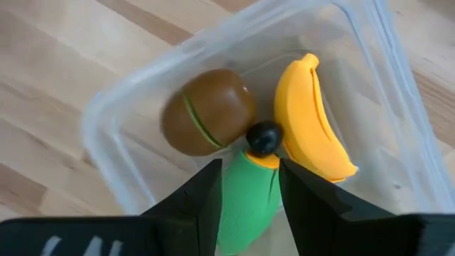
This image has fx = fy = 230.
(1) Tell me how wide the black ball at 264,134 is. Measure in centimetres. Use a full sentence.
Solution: A gripper closing on the black ball at 264,134 needs an opening of about 2.4 centimetres.
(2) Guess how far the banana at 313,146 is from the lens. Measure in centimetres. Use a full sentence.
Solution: The banana at 313,146 is at a depth of 15.7 centimetres.
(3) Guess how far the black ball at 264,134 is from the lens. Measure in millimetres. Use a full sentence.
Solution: Measured from the camera, the black ball at 264,134 is 153 millimetres away.
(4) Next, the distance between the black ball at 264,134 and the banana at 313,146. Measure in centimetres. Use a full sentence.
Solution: The distance separating the black ball at 264,134 and the banana at 313,146 is roughly 3.5 centimetres.
